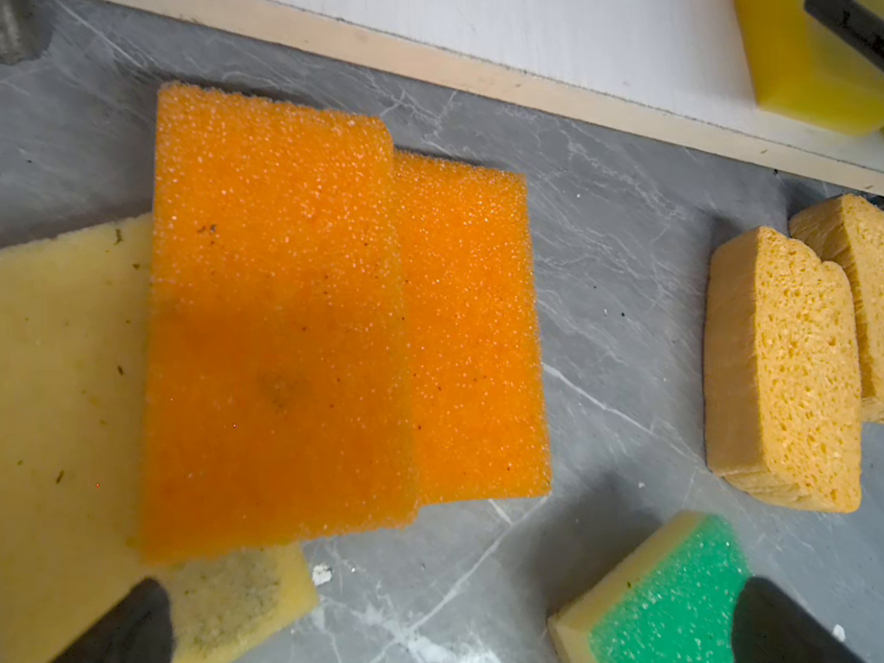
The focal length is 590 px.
Is the orange sponges at pixel [275, 320] inside 17 centimetres of the manipulator's finger tips? Write 1 for yes and 0 for no.
1
If the end effector should aim straight at the pale sponge at pixel [22, 384], what in-plane move is needed in cm?
left 10.6 centimetres; up 0.1 centimetres
How much does the wrist need to advance for the fingertips to be even with the pale sponge at pixel [22, 384] in cm?
5.9 centimetres
